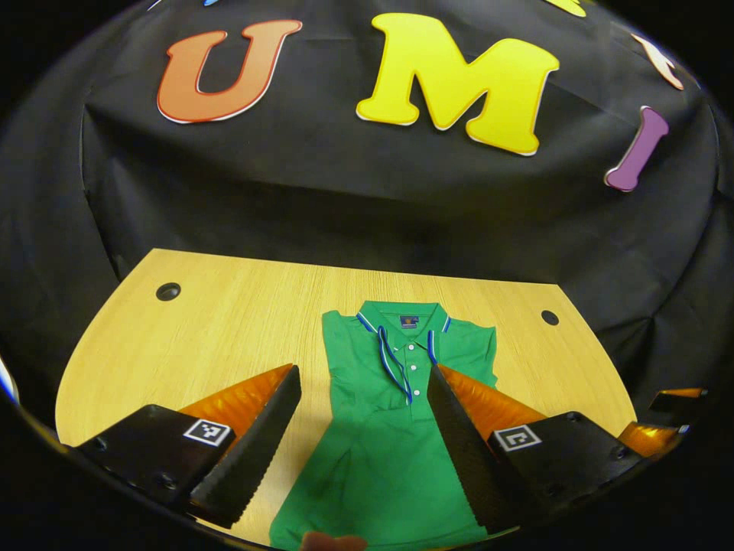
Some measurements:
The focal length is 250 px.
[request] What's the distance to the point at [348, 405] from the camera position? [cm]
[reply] Around 28.3 cm.
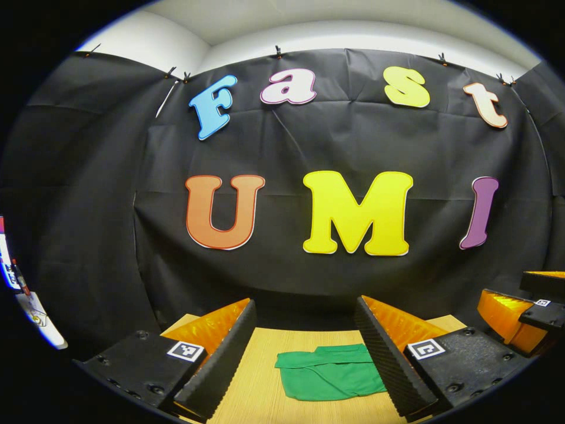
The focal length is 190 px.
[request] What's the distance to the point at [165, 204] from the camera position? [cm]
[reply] Around 63.4 cm.
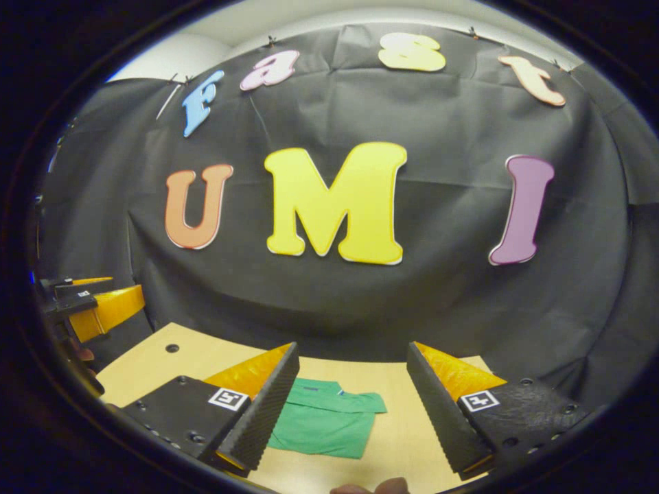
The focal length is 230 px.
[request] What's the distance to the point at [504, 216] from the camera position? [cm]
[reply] Around 38.8 cm.
